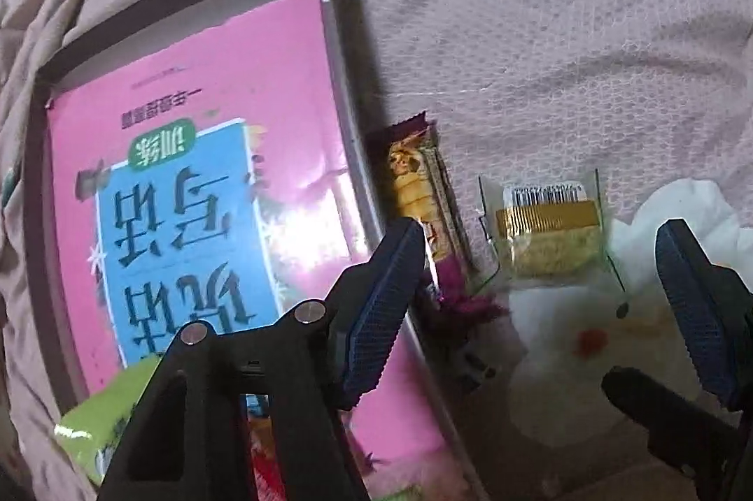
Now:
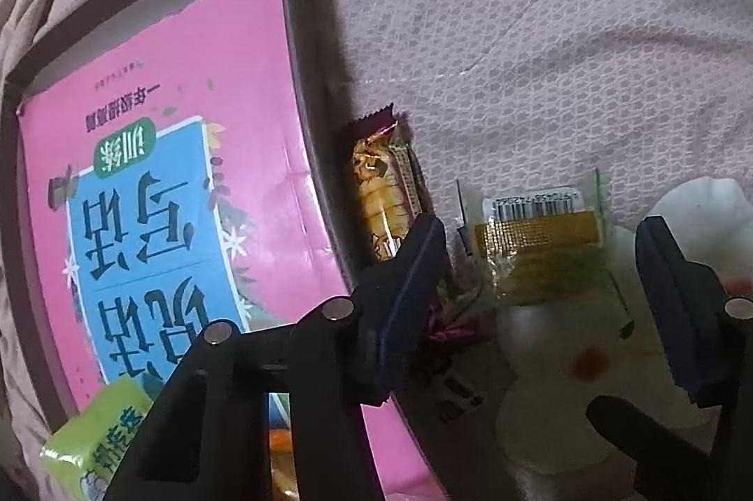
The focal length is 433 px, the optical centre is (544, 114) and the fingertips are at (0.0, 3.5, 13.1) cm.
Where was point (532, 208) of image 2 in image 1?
[544, 197]
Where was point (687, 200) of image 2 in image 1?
[672, 198]
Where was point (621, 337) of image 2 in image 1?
[618, 315]
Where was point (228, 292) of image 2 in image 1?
[264, 276]
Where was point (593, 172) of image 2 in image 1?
[593, 171]
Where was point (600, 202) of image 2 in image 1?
[599, 195]
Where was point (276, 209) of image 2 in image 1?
[315, 201]
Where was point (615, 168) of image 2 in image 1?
[611, 169]
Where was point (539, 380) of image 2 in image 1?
[547, 354]
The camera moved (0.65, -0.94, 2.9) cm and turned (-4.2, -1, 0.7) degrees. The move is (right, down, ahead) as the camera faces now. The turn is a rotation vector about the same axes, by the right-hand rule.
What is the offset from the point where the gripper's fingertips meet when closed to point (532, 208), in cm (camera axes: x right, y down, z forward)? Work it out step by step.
In image 1: (544, 197)
Lens distortion: small
Corrected for the turn = (544, 197) rotated by (4.2, 1, -0.7) degrees = (552, 164)
Disparity in y = 164 - 208 = -44 px
Pixels from centre = 164 - 114 = 50 px
Depth = (focal length * move down - pixels from centre * move ahead) / disparity = (433 * (-0.94) - 50 * 2.9) / (-44) = (-407.02 - 145) / (-44) = -552.02 / (-44) = 12.5 cm
Right of the camera = (x - centre x) * depth / focal length = (532 - 544) * 12.5 / 433 = -0.3 cm
Down from the camera = (y - centre y) * depth / focal length = (208 - 114) * 12.5 / 433 = 2.7 cm
From the fingertips = (right, down, depth) - fingertips = (-0.3, 2.7, 12.5) - (0.0, 3.5, 13.1) = (-0.3, -0.8, -0.6) cm
Between the fingers? yes
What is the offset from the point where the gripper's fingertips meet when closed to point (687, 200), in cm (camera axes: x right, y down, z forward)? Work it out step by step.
In image 1: (672, 198)
Lens distortion: small
Corrected for the turn = (672, 198) rotated by (4.2, 1, -0.7) degrees = (680, 164)
Disparity in y = 164 - 200 = -36 px
Pixels from centre = 164 - 114 = 50 px
Depth = (focal length * move down - pixels from centre * move ahead) / disparity = (433 * (-0.94) - 50 * 2.9) / (-36) = (-407.02 - 145) / (-36) = -552.02 / (-36) = 15.3 cm
Right of the camera: about 5.3 cm
Down from the camera: about 3.2 cm
From the fingertips = (right, down, depth) - fingertips = (5.3, 3.2, 15.3) - (0.0, 3.5, 13.1) = (5.3, -0.3, 2.2) cm
Between the fingers? no
